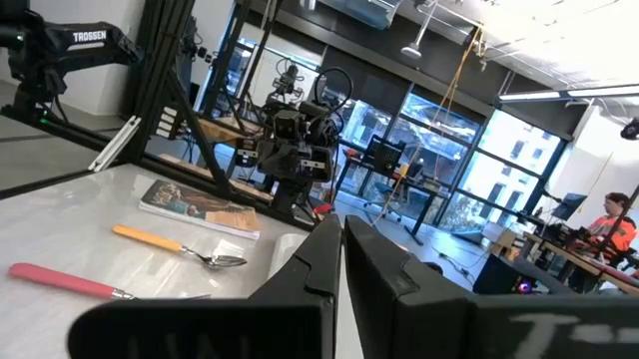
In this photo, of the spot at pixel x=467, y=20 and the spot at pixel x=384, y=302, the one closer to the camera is the spot at pixel x=384, y=302.
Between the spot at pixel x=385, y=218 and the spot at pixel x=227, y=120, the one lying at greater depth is the spot at pixel x=385, y=218.
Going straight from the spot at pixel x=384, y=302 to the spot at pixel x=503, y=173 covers 5.41m.
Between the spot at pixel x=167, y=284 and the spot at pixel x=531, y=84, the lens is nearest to the spot at pixel x=167, y=284.
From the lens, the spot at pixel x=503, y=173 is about 4.74m away.
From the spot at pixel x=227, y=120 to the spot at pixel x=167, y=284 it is 1.71m.
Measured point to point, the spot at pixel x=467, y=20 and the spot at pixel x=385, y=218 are 2.67m apart.
